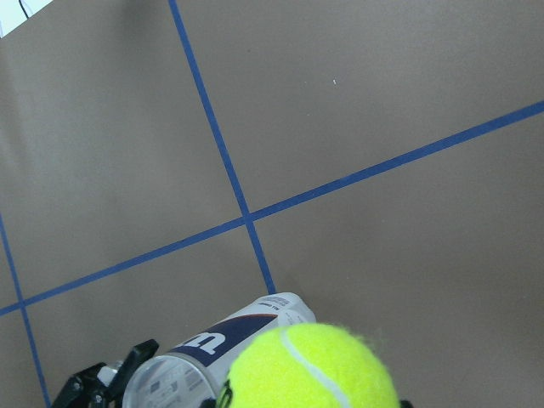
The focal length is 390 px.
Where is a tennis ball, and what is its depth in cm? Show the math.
Location: (307, 365)
Edges: (232, 365), (382, 365)
Span in the image = 382 - 232 = 150 px
True span ≈ 4.8 cm
Distance from the camera = focal length · true span / span in the image = 390 · 4.8 / 150 = 12.5 cm
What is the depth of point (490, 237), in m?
0.379
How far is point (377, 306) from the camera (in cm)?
41.5
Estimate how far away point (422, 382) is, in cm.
39.9
